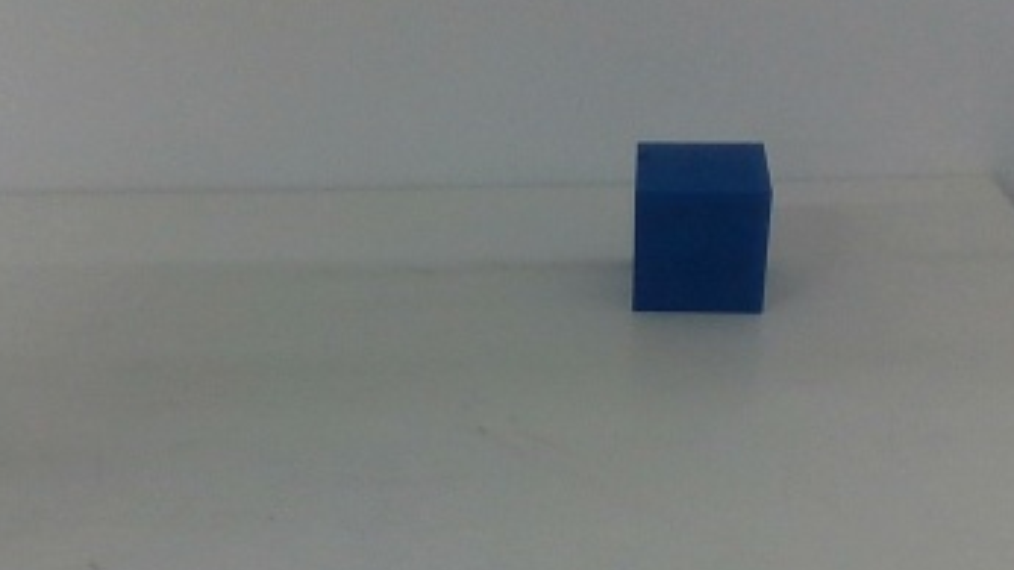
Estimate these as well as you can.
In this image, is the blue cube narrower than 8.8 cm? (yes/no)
Yes
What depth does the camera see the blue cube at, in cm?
49.6 cm
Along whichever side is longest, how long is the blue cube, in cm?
6.9 cm
